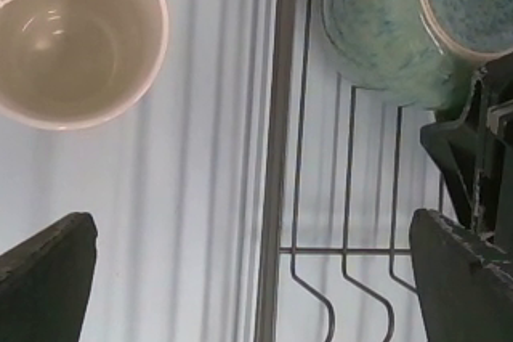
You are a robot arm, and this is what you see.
- With the camera turning leftward, would whatever is at the centre of the current view leave the shot later or earlier than the green speckled cup? Format: JSON
- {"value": "later"}
- Scanning the gripper right-to-left across the camera view, does it line up with the green speckled cup before or after crossing where it is now? Format: JSON
- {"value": "before"}
- In photo terms, if a rope tied to the pink mug is pulled rightwards, does the pink mug move toward the centre or away from the centre? Format: JSON
- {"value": "toward the centre"}
